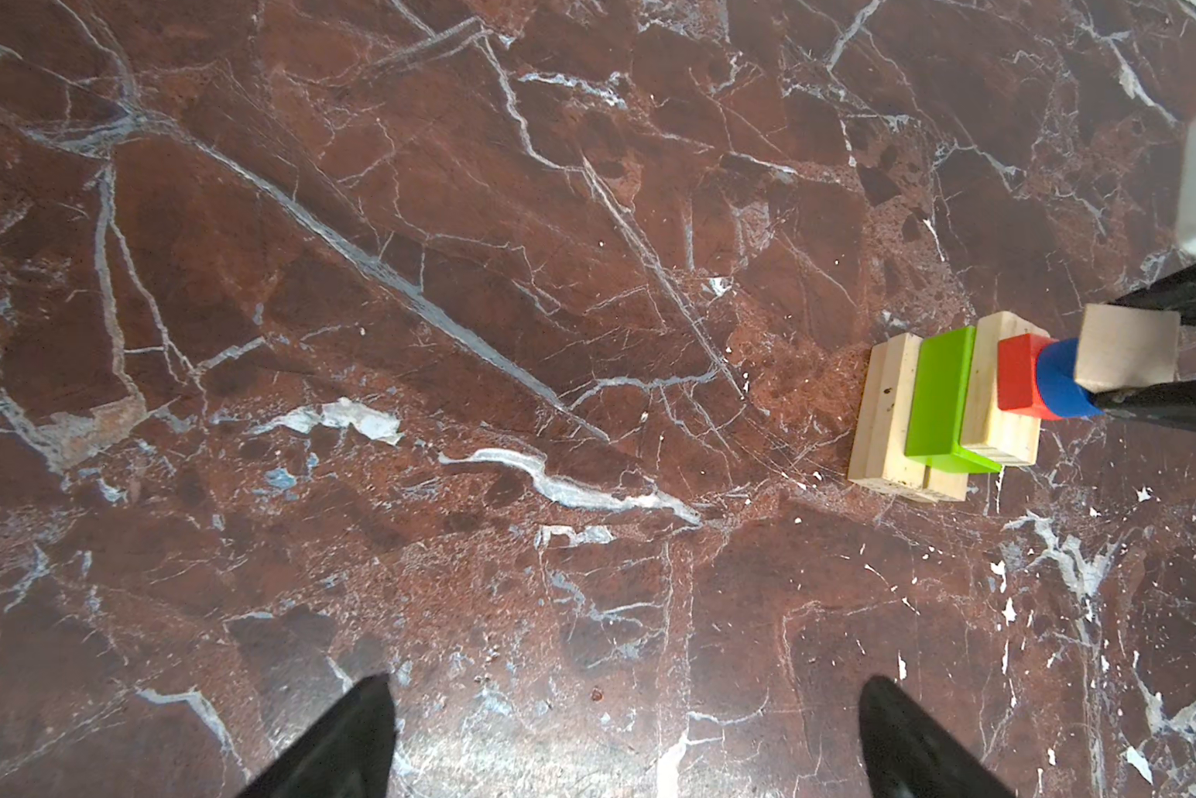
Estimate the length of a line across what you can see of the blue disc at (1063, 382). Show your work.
True size ≈ 2.9 cm
Edge pixels: (1051, 344), (1075, 416)
Apparent size = sqrt((1075 - 1051)^2 + (416 - 344)^2) = 76 px
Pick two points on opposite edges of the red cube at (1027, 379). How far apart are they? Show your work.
True size ≈ 3.2 cm
Edge pixels: (1026, 334), (1029, 414)
Apparent size = sqrt((1029 - 1026)^2 + (414 - 334)^2) = 80 px
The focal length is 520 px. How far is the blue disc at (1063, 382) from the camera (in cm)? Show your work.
Depth = focal length * true size / apparent size = 520 * 2.9 / 76 = 19.8 cm
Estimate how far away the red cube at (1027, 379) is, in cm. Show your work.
Depth = focal length * true size / apparent size = 520 * 3.2 / 80 = 20.8 cm
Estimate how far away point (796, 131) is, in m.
0.31
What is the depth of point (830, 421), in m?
0.29
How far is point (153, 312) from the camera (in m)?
0.21
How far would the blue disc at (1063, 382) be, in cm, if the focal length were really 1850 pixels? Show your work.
Depth = focal length * true size / apparent size = 1850 * 2.9 / 76 = 70.6 cm
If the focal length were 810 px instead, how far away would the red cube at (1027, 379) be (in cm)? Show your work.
Depth = focal length * true size / apparent size = 810 * 3.2 / 80 = 32.4 cm
